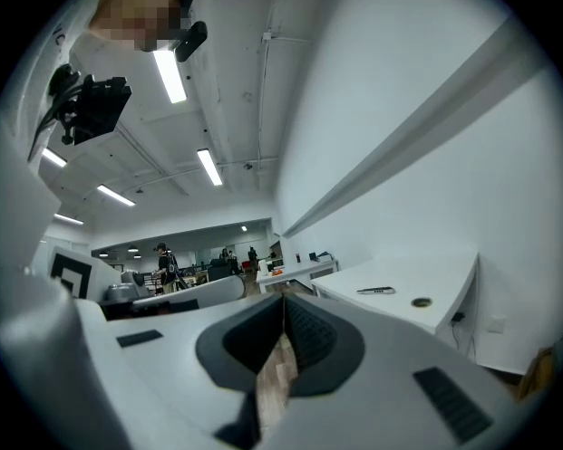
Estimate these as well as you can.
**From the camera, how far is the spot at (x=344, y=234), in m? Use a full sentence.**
The spot at (x=344, y=234) lies at roughly 1.443 m from the camera.

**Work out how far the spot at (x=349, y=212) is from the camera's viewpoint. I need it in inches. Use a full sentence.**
Relative to the camera, the spot at (x=349, y=212) sits at a depth of 51.6 in.

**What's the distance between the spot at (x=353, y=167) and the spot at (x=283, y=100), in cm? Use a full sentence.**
In the real scene, the spot at (x=353, y=167) and the spot at (x=283, y=100) are separated by 180.6 cm, point to point.

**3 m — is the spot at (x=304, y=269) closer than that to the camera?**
Yes.

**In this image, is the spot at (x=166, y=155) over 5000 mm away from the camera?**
No.

